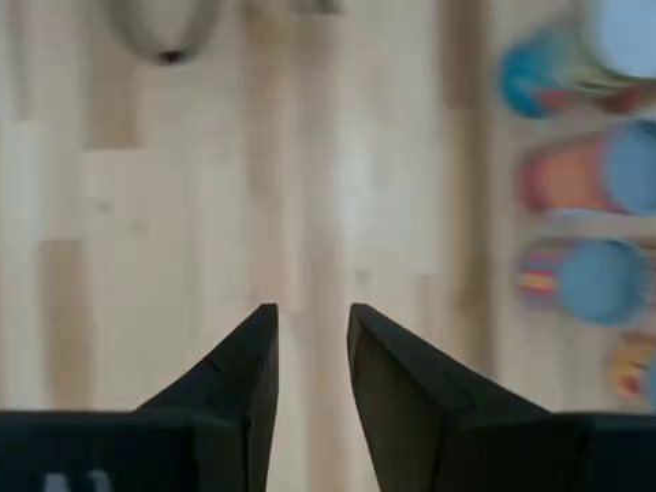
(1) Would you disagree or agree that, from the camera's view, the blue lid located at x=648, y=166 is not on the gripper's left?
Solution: agree
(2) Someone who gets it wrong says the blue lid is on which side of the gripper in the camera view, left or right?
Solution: left
